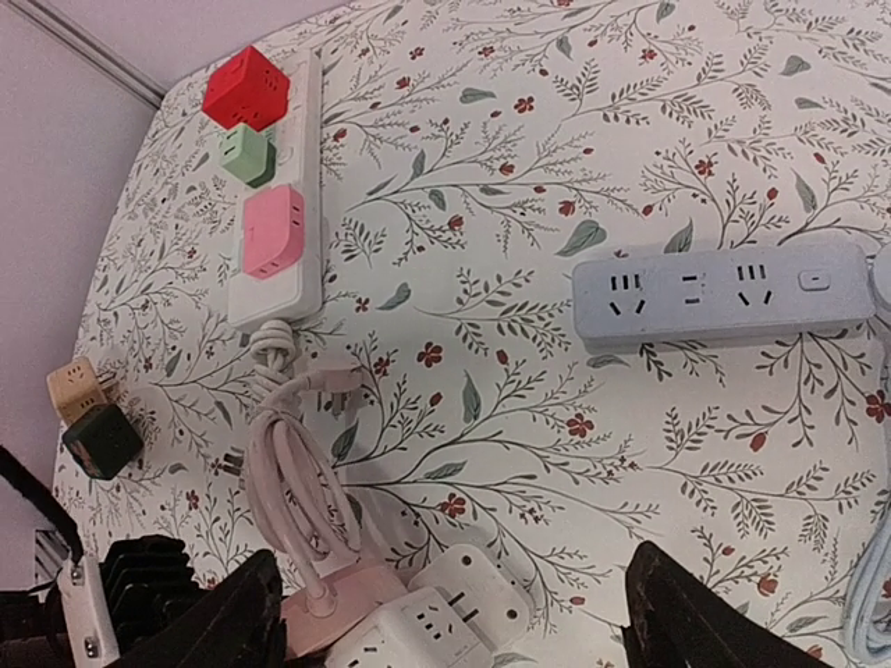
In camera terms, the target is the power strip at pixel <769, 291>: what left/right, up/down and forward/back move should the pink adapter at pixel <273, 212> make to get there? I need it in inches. 11.6 to the right / 2.7 down / 4.9 back
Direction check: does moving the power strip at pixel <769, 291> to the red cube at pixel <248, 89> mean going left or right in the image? left
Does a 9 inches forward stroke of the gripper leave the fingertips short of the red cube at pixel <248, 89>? yes
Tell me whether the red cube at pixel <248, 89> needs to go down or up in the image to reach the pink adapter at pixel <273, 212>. down
